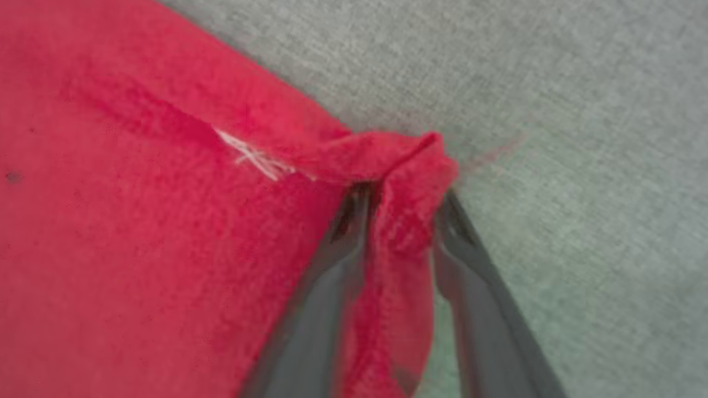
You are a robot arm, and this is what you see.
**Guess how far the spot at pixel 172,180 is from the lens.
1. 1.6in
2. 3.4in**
2

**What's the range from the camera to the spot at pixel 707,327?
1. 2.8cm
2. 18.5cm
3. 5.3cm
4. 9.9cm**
4

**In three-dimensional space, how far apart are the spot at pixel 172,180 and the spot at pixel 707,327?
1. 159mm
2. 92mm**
1

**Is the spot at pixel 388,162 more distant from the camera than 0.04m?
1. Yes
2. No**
1

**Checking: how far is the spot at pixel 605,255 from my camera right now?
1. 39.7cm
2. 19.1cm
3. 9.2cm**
3

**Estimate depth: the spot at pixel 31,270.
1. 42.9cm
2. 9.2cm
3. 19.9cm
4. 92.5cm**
2

